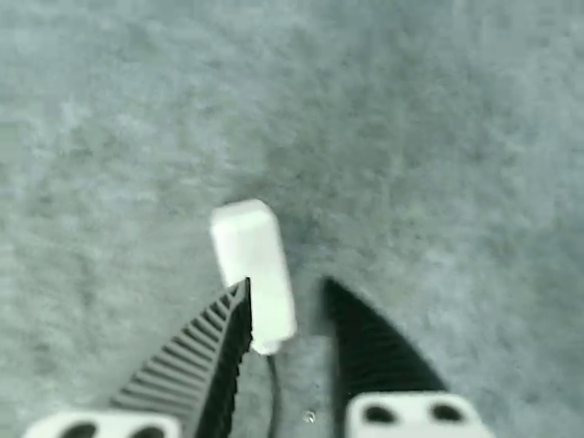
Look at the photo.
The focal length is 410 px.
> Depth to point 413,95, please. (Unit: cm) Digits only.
17.8
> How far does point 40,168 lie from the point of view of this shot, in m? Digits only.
0.164
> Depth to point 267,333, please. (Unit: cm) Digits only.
17.0
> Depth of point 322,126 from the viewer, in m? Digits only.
0.176
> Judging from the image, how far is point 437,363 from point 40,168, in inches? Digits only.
7.7
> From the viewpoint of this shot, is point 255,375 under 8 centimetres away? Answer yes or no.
no
